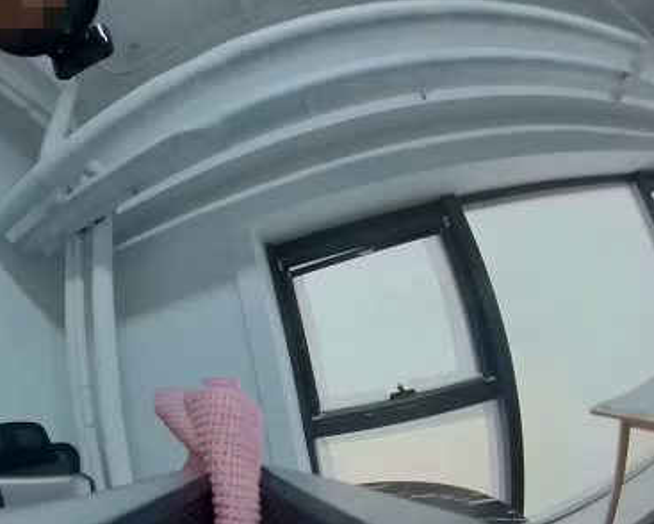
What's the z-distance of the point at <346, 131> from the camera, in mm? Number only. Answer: 1142
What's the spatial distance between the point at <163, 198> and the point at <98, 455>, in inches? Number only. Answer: 44.5
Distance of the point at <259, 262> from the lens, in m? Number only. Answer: 1.062
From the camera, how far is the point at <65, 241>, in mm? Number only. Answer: 899
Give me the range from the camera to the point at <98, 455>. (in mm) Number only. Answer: 556
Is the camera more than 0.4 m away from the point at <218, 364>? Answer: Yes
